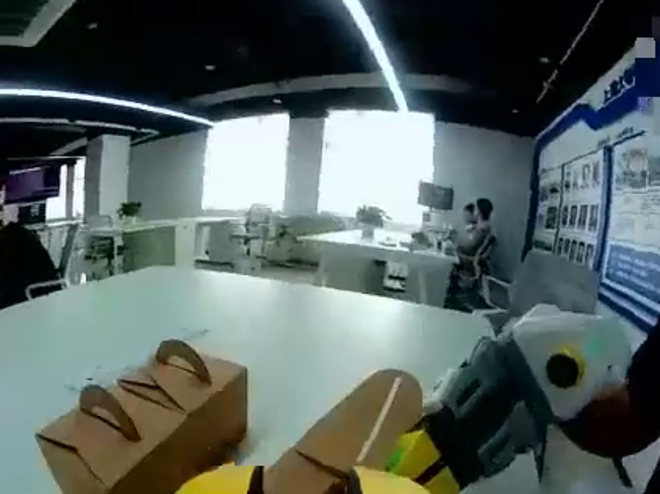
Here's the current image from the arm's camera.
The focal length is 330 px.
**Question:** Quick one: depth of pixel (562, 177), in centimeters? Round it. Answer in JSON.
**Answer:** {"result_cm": 282}

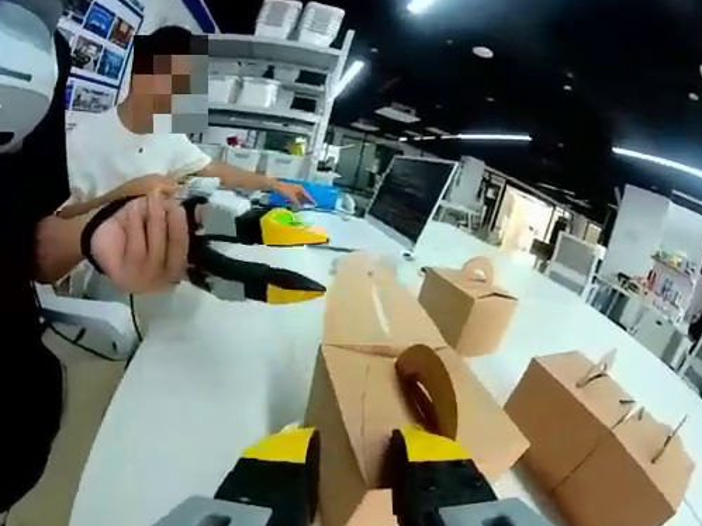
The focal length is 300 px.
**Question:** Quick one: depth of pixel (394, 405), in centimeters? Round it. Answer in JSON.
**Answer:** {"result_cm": 12}

